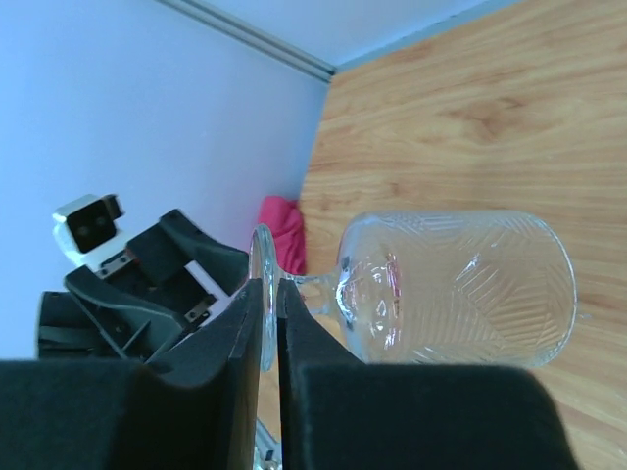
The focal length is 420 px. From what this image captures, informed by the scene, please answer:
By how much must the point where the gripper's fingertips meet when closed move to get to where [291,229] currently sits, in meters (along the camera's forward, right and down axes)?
(0.669, -0.029, -0.029)

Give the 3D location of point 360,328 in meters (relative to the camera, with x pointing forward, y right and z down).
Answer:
(0.154, 0.017, 0.034)

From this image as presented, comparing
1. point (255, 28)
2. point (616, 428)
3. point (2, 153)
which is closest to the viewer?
point (616, 428)

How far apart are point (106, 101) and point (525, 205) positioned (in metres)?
0.684

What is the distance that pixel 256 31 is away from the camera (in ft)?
2.716

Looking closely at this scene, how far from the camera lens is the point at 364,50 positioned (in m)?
0.792

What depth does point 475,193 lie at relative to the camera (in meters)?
0.512

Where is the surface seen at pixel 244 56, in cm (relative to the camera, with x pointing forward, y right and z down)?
(84.3, -14.1, -36.2)

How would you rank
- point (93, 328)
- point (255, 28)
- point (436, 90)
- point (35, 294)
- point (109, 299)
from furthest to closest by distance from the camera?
point (255, 28), point (35, 294), point (436, 90), point (93, 328), point (109, 299)

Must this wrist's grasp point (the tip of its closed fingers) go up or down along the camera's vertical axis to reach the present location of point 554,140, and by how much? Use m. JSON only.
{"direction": "up", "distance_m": 0.115}

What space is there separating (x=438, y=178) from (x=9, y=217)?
68.6cm

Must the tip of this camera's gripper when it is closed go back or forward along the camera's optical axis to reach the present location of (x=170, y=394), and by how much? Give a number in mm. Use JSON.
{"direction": "back", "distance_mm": 108}

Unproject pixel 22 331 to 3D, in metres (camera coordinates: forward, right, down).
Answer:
(0.703, -0.510, 0.169)

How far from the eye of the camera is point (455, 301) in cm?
15.6

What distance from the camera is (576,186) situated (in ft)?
1.361

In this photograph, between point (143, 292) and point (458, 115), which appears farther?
point (458, 115)

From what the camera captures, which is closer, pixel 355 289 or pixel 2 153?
pixel 355 289

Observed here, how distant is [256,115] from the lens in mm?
870

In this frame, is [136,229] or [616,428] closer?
[616,428]

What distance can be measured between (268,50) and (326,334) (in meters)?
0.865

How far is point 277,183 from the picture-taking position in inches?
35.99

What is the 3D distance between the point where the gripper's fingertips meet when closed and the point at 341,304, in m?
0.028

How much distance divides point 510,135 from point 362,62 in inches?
15.76

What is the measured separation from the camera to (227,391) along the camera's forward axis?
0.190 ft

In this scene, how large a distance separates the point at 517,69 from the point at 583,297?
0.275 m

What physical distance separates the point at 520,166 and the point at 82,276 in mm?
447

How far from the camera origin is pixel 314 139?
0.947 meters
